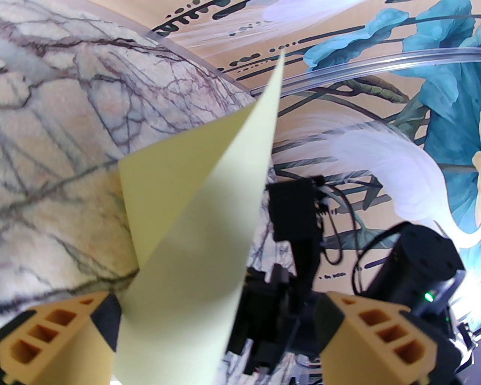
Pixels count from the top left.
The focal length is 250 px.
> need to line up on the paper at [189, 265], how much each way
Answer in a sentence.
Lining the jaws up with the paper at [189, 265] requires a translation of 0.5 centimetres left and 1.5 centimetres up.
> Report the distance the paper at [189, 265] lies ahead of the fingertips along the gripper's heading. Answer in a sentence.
The fingertips would draw even with the paper at [189, 265] after a forward move of 0.6 centimetres.
